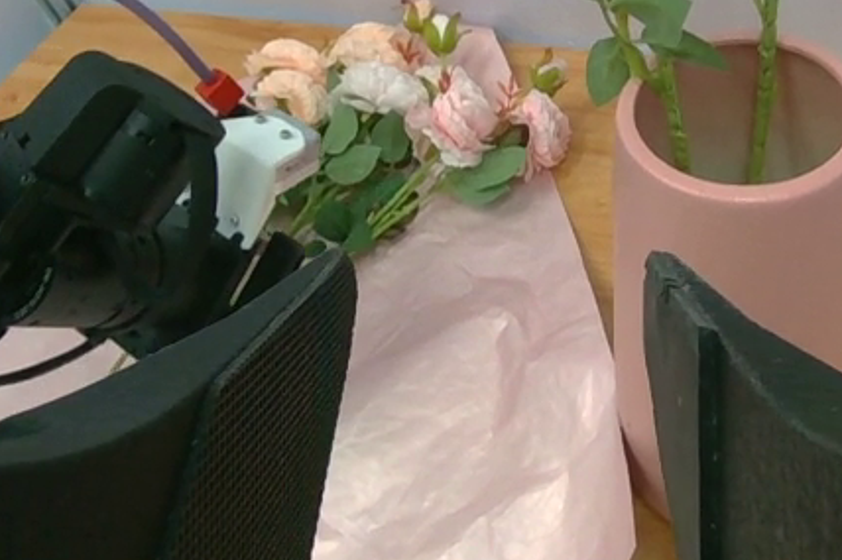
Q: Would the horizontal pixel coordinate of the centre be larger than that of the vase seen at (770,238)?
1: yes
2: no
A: 2: no
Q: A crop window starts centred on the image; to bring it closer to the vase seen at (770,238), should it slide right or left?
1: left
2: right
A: 2: right
